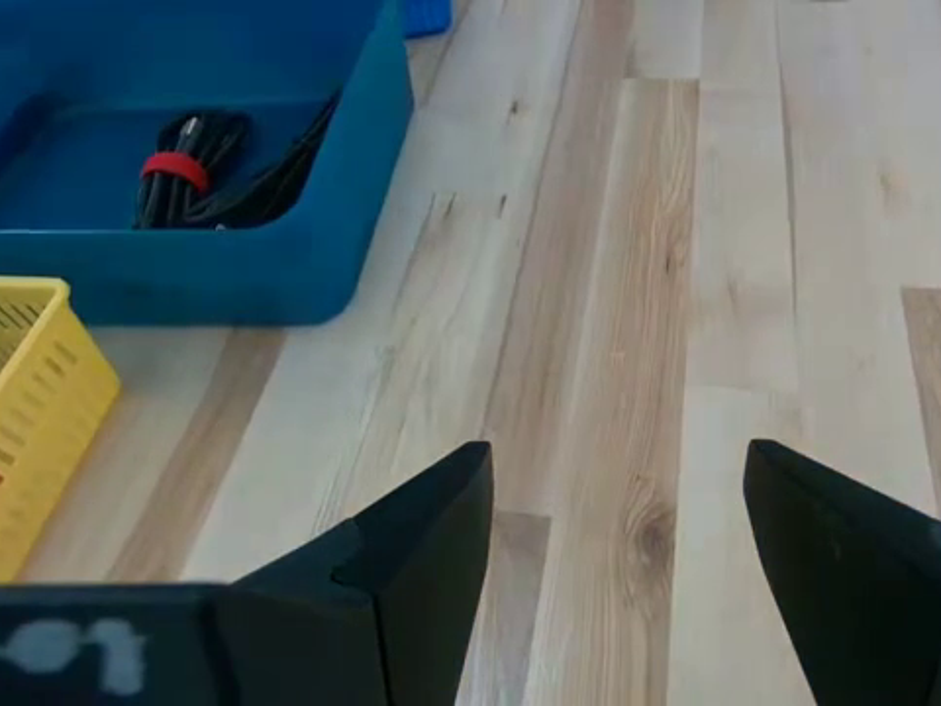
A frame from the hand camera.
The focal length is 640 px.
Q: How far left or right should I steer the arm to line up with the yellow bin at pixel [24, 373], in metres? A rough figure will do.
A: My estimate is 0.20m to the left.
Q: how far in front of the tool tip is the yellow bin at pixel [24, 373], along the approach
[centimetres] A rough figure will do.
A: 11cm forward.
